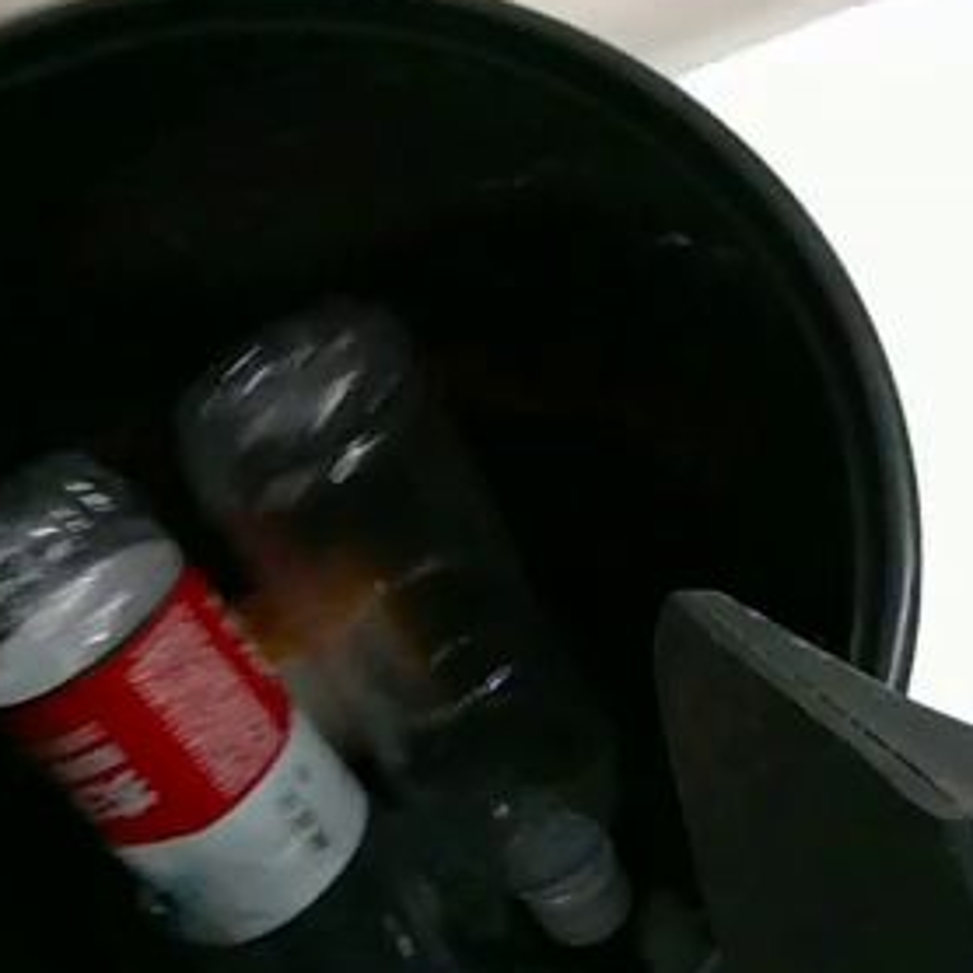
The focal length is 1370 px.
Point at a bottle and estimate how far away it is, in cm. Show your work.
Pixel: (57, 603)
Edge pixels: (140, 876), (314, 729)
Apparent size = √((314 - 140)² + (876 - 729)²) = 228 px
True size ≈ 5.8 cm
Distance = focal length · true size / apparent size = 1370 · 5.8 / 228 = 34.9 cm
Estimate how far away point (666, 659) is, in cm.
14.9
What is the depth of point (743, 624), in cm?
13.1
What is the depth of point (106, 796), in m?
0.33
